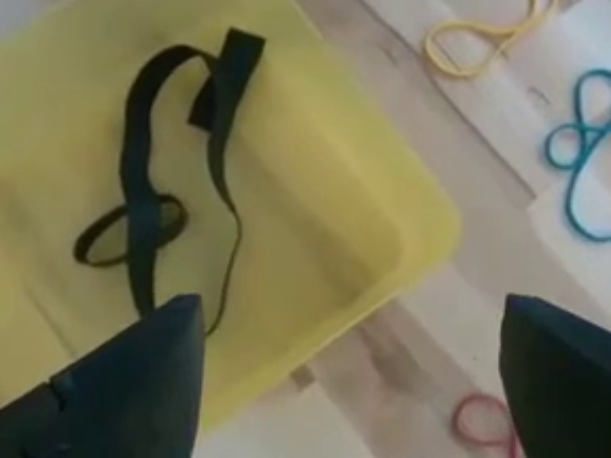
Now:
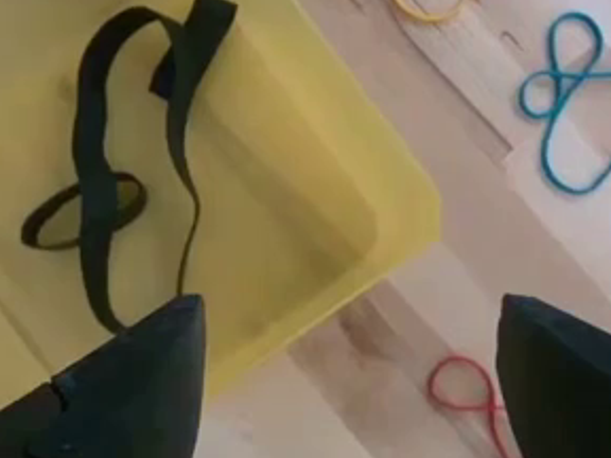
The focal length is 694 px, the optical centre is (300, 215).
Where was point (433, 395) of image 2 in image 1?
[457, 430]
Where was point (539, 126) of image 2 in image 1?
[564, 176]
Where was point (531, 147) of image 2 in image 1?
[555, 196]
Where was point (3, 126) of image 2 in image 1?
[63, 164]
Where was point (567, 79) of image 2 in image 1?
[592, 132]
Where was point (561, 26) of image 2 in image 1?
[586, 82]
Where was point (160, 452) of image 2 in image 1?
on the gripper
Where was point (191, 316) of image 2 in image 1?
on the gripper
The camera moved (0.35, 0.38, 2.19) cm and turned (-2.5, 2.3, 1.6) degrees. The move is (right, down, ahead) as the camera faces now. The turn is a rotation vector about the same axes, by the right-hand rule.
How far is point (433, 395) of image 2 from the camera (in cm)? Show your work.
In image 1: (457, 430)
Lens distortion: small
With the camera's turn undone = (457, 430) rotated by (2.5, -2.3, -1.6) degrees = (432, 392)
Parallax in y = 392 - 395 = -3 px, too small to triangulate
Depth by eye ~ 31.0 cm
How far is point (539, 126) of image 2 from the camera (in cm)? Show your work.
In image 1: (564, 176)
Lens distortion: small
With the camera's turn undone = (564, 176) rotated by (2.5, -2.3, -1.6) degrees = (532, 139)
Parallax in y = 139 - 126 = 13 px
Pixels from centre = 139 - 215 = -76 px
Depth = (focal length * move down - pixels from centre * move ahead) / parallax = (694 * 0.38 - (-76) * 2.19) / 13 = (263.72 - (-166.44)) / 13 = 430.16 / 13 = 33.1 cm
